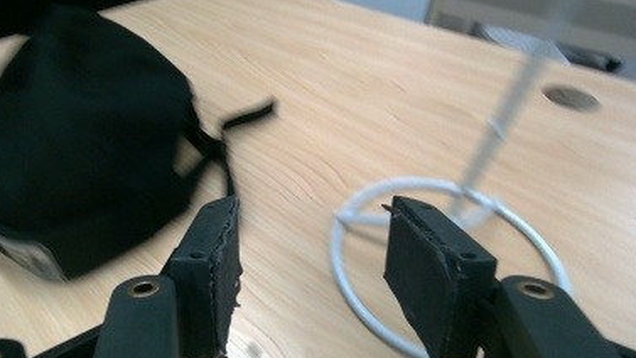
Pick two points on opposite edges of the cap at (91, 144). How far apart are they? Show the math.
Physical span ≈ 15.7 cm
Endpoints: (3, 252), (163, 56)
Apparent span = √((163 − 3)² + (252 − 56)²) = 253 px
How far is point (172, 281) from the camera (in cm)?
7.1
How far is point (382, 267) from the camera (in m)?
0.218
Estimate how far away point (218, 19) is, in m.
0.497
